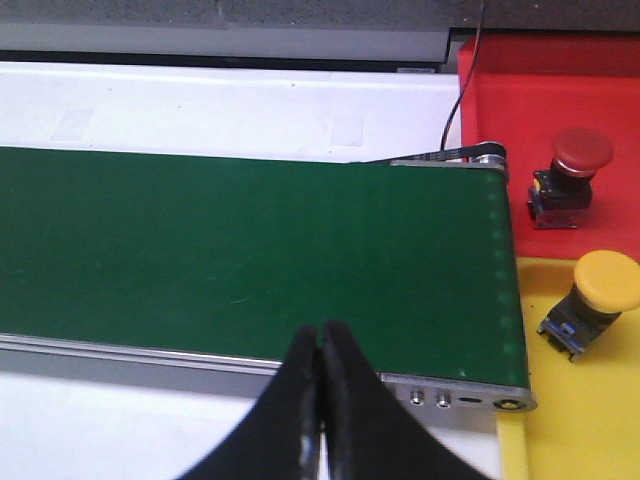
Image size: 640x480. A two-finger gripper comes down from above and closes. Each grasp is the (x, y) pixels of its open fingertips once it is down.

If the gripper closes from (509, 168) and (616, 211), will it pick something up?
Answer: Yes

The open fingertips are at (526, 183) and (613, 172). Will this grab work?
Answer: Yes

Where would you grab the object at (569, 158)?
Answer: [[527, 178], [611, 173]]

